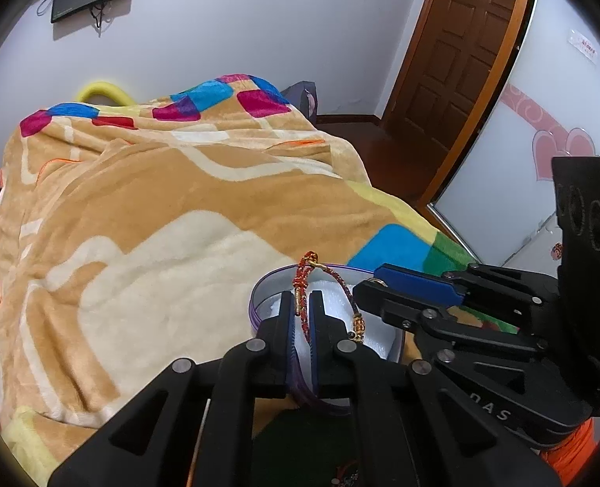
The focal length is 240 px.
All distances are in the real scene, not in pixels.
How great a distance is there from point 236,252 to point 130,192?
11.8 centimetres

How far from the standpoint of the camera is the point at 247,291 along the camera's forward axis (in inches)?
6.79

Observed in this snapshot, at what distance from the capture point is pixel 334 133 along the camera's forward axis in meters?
1.613

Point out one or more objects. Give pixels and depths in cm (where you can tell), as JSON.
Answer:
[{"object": "red braided bracelet", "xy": [301, 283]}, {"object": "purple-rimmed jewelry box", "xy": [261, 294], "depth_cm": 14.6}, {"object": "plush tan blanket", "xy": [146, 220], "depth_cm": 17.5}]

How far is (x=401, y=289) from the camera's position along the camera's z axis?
5.48 inches

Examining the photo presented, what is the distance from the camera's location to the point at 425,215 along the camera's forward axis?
113.6cm

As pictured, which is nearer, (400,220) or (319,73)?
(400,220)

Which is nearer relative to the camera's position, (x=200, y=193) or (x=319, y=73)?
(x=200, y=193)

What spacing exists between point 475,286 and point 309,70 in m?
1.584

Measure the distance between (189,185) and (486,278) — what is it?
251 mm

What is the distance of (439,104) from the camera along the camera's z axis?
1.302 meters

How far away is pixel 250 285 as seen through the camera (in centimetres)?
17.5

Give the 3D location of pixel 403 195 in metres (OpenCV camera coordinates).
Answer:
(0.603, -0.280, 1.305)

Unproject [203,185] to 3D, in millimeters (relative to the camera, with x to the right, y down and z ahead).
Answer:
(-91, -54, 210)

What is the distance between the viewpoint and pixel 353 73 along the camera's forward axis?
1394mm

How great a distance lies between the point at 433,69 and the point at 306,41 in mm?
944

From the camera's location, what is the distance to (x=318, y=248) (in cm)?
20.5

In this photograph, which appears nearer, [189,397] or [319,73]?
[189,397]
